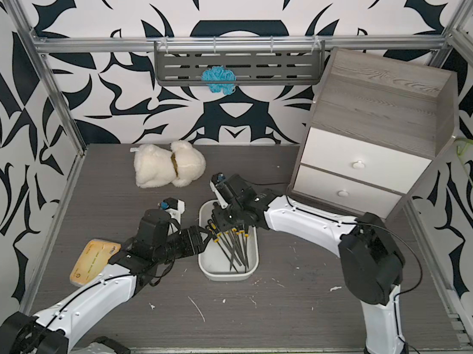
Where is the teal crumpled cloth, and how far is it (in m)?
(215, 73), 0.923 m
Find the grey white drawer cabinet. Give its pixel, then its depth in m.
(375, 128), 0.832 m
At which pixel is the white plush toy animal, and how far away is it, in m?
(155, 166), 1.010 m
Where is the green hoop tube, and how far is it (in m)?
(462, 140), 0.873 m
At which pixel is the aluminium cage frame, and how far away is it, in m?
(40, 44), 0.926 m
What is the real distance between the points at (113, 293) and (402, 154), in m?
0.716
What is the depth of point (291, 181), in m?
1.037
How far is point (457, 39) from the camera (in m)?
0.888
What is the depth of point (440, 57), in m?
0.970
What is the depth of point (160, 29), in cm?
92.4
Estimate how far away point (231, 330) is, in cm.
82.6
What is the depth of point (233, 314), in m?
0.847
